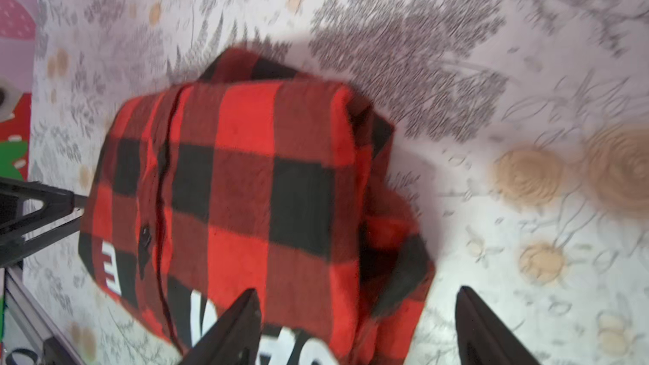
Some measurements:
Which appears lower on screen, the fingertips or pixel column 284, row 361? In the shot, pixel column 284, row 361 appears lower than the fingertips.
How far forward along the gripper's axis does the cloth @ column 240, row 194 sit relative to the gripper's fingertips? 66 mm ahead.
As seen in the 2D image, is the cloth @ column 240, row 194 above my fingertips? Yes.
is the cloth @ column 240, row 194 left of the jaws yes
